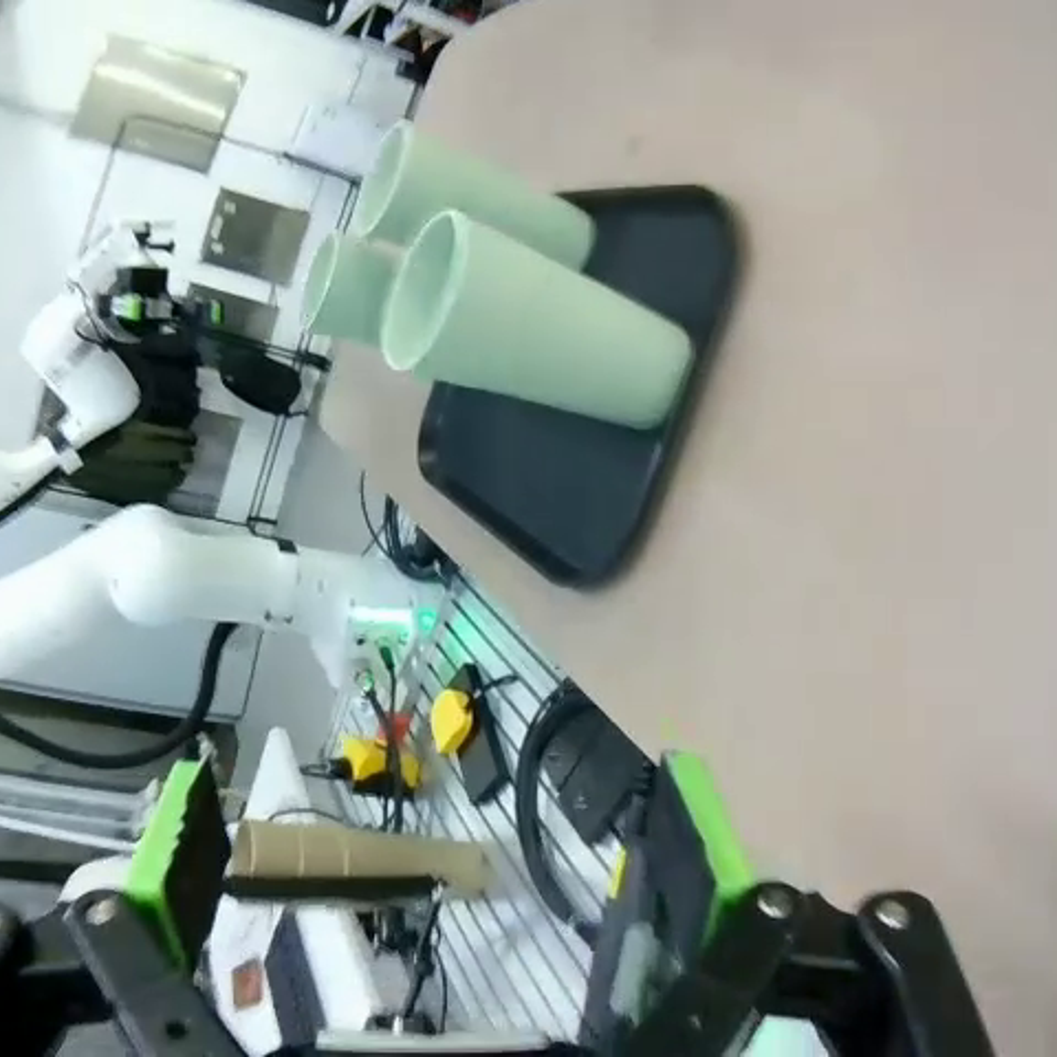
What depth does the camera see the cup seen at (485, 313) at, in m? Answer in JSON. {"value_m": 0.364}
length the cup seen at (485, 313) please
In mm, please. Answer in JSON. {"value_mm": 168}
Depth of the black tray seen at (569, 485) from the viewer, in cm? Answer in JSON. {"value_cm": 52.3}
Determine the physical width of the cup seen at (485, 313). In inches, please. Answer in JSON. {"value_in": 2.9}
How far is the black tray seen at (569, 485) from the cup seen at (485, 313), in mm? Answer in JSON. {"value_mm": 186}
